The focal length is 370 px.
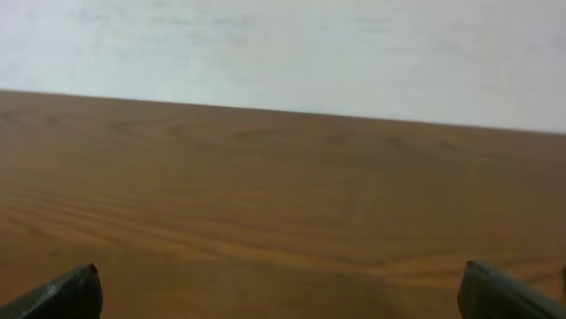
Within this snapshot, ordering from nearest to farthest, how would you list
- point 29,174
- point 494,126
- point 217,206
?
1. point 217,206
2. point 29,174
3. point 494,126

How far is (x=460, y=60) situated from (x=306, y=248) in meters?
0.39

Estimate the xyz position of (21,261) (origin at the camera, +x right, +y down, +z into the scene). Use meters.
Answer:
(-0.230, 0.090, 0.315)

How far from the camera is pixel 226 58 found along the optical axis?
0.58 m

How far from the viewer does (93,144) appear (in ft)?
1.63

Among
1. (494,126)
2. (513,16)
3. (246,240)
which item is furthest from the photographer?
(494,126)

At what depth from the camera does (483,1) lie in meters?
0.50

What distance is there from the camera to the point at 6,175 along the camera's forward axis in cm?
42.4

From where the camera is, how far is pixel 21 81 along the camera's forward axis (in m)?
0.65

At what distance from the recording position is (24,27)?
1.986 ft

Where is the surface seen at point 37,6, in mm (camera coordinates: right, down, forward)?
(-401, -251, 584)

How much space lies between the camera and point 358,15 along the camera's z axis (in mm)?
525

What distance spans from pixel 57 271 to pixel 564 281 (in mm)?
438

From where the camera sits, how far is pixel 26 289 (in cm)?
29.1

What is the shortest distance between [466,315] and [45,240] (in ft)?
1.21

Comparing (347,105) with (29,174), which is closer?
(29,174)

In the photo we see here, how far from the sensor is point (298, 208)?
1.288 feet

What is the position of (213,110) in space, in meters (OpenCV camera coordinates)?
(-0.115, -0.081, 0.606)

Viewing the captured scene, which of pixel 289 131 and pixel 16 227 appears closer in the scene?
pixel 16 227

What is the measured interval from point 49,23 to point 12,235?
41.2 centimetres

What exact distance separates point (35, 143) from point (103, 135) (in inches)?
3.48

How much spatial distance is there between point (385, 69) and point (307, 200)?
0.27m

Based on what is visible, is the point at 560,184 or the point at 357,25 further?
the point at 357,25
